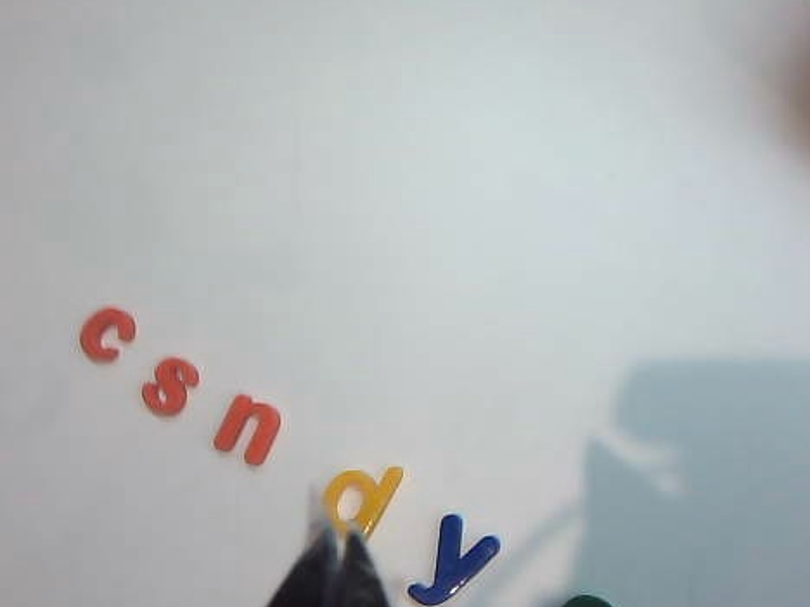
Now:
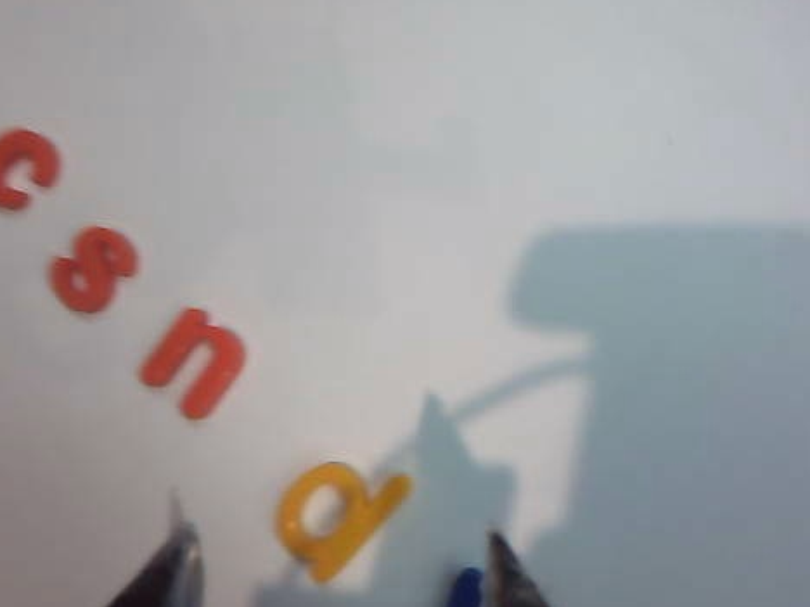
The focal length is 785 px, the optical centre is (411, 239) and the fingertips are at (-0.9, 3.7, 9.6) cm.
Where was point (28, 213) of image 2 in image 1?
[117, 360]
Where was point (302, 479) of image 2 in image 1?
[331, 487]
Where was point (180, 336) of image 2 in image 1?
[236, 414]
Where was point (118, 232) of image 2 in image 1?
[184, 360]
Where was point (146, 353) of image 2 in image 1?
[214, 430]
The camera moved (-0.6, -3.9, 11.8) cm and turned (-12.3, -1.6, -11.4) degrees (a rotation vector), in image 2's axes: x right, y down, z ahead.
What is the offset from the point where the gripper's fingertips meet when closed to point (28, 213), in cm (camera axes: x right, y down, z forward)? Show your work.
In image 1: (117, 360)
Lens distortion: small
With the camera's turn undone = (117, 360) rotated by (12.3, 1.6, 11.4) degrees = (141, 134)
Parallax in x = 141 − 28 = 113 px
Pixels from centre = 141 − 411 = -270 px
Depth = (focal length × move right − pixels from centre × move ahead) / parallax = (785 × (-0.6) − (-270) × 11.8) / 113 = (-471 − (-3186)) / 113 = 2715 / 113 = 24.0 cm
Right of the camera = (x − centre x) × depth / focal length = (28 − 411) × 24.0 / 785 = -11.7 cm
Down from the camera = (y − centre y) × depth / focal length = (213 − 239) × 24.0 / 785 = -0.8 cm
Offset = (right, down, depth) − fingertips = (-11.7, -0.8, 24.0) − (-0.9, 3.7, 9.6) = (-10.8, -4.5, 14.4) cm
Would closing now pinch that exact spot? no
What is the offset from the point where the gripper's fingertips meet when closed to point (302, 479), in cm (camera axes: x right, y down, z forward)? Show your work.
In image 1: (331, 487)
Lens distortion: small
With the camera's turn undone = (331, 487) rotated by (12.3, 1.6, 11.4) degrees = (327, 294)
Parallax in y = 294 − 479 = -185 px
Pixels from centre = 294 − 239 = 55 px
Depth = (focal length × move down − pixels from centre × move ahead) / parallax = (785 × (-3.9) − 55 × 11.8) / (-185) = (-3061.5 − 649) / (-185) = -3710.5 / (-185) = 20.1 cm
Right of the camera = (x − centre x) × depth / focal length = (302 − 411) × 20.1 / 785 = -2.8 cm
Down from the camera = (y − centre y) × depth / focal length = (479 − 239) × 20.1 / 785 = 6.1 cm
Offset = (right, down, depth) − fingertips = (-2.8, 6.1, 20.1) − (-0.9, 3.7, 9.6) = (-1.9, 2.4, 10.5) cm
Would closing now pinch that exact spot? no
